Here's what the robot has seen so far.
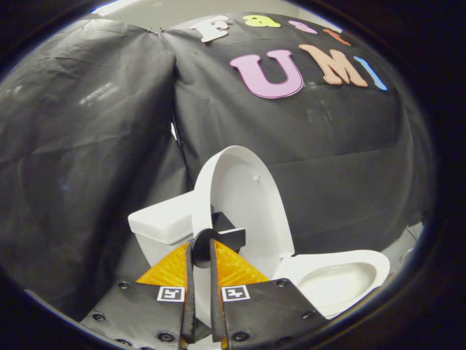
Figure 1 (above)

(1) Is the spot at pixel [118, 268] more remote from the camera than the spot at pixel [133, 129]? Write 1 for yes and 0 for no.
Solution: 0
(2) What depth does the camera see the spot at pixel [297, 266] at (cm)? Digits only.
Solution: 36.6
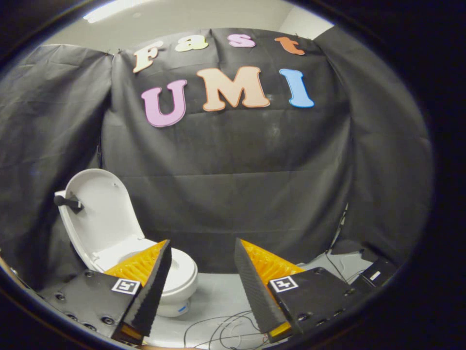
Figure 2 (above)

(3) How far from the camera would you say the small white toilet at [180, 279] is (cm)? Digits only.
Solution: 35.5
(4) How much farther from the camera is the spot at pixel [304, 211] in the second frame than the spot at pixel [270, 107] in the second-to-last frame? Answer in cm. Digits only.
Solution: 18.6
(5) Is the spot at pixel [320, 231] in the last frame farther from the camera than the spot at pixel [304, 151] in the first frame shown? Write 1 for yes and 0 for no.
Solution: 1
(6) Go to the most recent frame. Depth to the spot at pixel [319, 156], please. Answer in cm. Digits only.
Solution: 75.3
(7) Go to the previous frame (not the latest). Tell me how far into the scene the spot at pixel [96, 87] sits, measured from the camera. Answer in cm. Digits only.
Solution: 27.5
